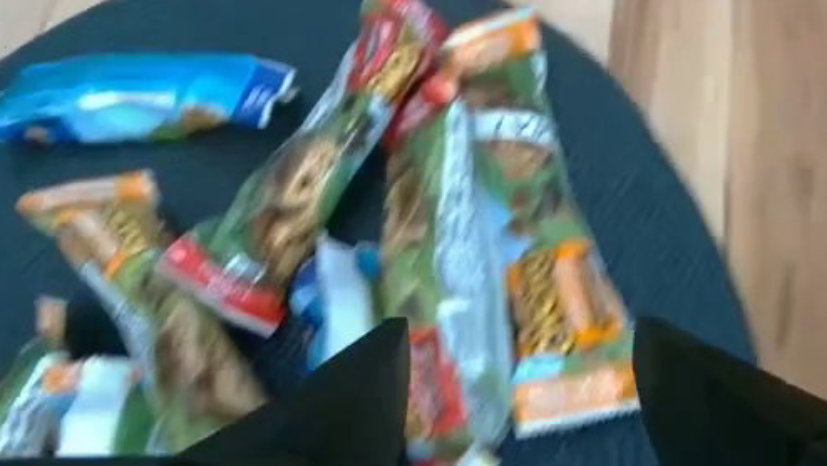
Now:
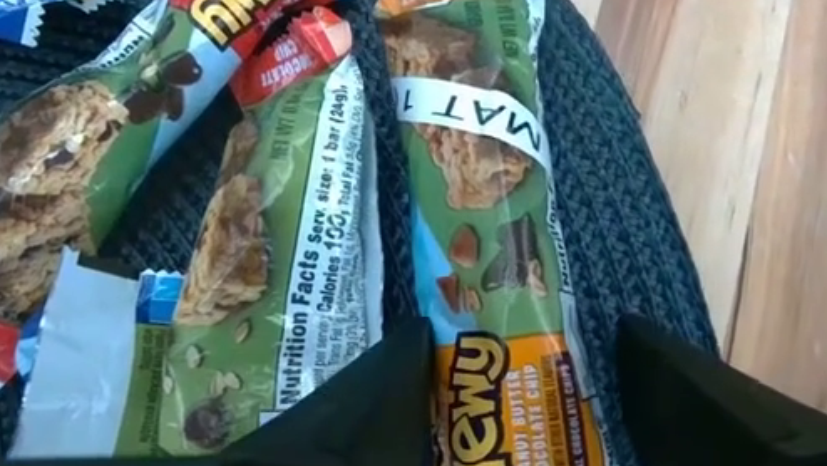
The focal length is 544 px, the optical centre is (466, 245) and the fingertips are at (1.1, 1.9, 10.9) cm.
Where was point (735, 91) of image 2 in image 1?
[706, 85]
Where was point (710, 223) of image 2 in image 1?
[702, 172]
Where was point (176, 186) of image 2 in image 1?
[362, 191]
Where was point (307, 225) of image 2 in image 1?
[444, 196]
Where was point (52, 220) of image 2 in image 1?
[302, 219]
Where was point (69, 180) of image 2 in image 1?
[311, 193]
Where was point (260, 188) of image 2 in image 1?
[418, 178]
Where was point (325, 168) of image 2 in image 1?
[452, 162]
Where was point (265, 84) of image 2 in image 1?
[410, 123]
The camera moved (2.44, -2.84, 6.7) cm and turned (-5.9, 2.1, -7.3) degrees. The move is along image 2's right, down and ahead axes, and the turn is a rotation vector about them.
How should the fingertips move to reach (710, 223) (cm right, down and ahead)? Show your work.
In image 1: (702, 172)
Lens distortion: small
Corrected for the turn = (702, 172) rotated by (5.9, -2.1, 7.3) degrees = (693, 145)
Parallax in y = 145 - 223 = -78 px
Pixels from centre = 145 - 245 = -100 px
Depth = (focal length × move down - pixels from centre × move ahead) / parallax = (544 × (-2.84) - (-100) × 6.7) / (-78) = (-1544.96 - (-670)) / (-78) = -874.96 / (-78) = 11.2 cm
Right of the camera = (x - centre x) × depth / focal length = (710 - 466) × 11.2 / 544 = 5.0 cm
Down from the camera = (y - centre y) × depth / focal length = (223 - 245) × 11.2 / 544 = -0.5 cm
Offset = (right, down, depth) - fingertips = (5.0, -0.5, 11.2) - (1.1, 1.9, 10.9) = (3.9, -2.4, 0.3) cm
Between the fingers? no
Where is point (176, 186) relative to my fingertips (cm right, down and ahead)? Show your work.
In image 1: (362, 191)
Lens distortion: small
Corrected for the turn = (362, 191) rotated by (5.9, -2.1, 7.3) degrees = (351, 119)
Parallax in x = 351 - 176 = 175 px
Pixels from centre = 351 - 466 = -115 px
Depth = (focal length × move right - pixels from centre × move ahead) / parallax = (544 × 2.44 - (-115) × 6.7) / 175 = (1327.36 - (-770.5)) / 175 = 2097.86 / 175 = 12.0 cm
Right of the camera = (x - centre x) × depth / focal length = (176 - 466) × 12.0 / 544 = -6.4 cm
Down from the camera = (y - centre y) × depth / focal length = (186 - 245) × 12.0 / 544 = -1.3 cm
Offset = (right, down, depth) - fingertips = (-6.4, -1.3, 12.0) - (1.1, 1.9, 10.9) = (-7.5, -3.2, 1.1) cm
Between the fingers? no
